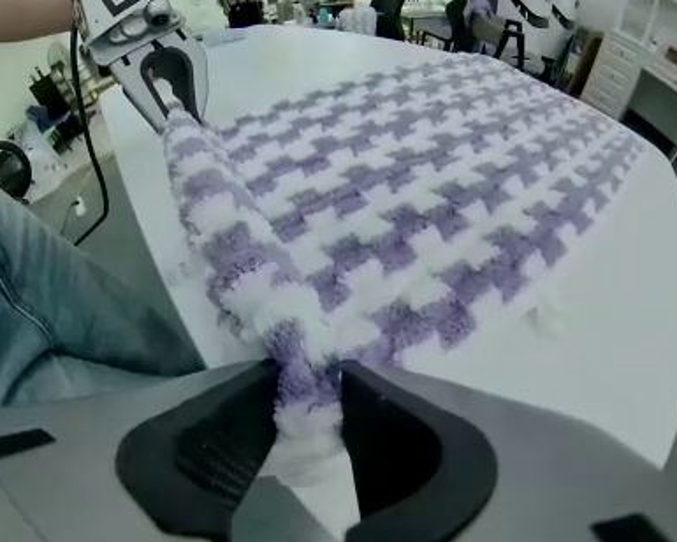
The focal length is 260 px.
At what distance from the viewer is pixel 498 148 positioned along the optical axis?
0.715 feet

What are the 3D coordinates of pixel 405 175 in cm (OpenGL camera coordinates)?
(5.4, 7.5, -20.3)

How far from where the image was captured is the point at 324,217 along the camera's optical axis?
0.608ft

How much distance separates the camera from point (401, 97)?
0.903 ft

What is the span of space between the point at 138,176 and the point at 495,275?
36.3 centimetres

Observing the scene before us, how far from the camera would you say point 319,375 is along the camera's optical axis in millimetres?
108

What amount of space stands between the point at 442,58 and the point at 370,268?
1.383ft

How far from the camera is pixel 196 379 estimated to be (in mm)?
84

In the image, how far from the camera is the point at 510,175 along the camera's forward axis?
0.199 metres

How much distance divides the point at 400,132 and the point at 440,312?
178 millimetres

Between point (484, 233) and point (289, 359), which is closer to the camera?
point (289, 359)

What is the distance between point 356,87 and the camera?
0.300 metres

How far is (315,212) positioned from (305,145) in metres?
0.089

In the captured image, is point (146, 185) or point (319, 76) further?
point (319, 76)

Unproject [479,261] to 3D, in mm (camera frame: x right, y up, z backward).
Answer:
(89, 5, -162)

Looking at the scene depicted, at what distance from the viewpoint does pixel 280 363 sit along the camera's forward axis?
0.350ft

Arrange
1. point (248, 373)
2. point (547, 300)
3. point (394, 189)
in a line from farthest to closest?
1. point (394, 189)
2. point (547, 300)
3. point (248, 373)

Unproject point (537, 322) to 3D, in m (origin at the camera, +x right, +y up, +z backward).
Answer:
(0.116, -0.032, -0.141)

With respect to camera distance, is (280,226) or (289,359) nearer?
(289,359)

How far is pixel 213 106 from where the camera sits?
0.310m

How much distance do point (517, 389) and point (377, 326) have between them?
8.2 centimetres

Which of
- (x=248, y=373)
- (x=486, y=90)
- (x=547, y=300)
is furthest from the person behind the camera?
(x=486, y=90)

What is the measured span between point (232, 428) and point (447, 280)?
0.437 feet
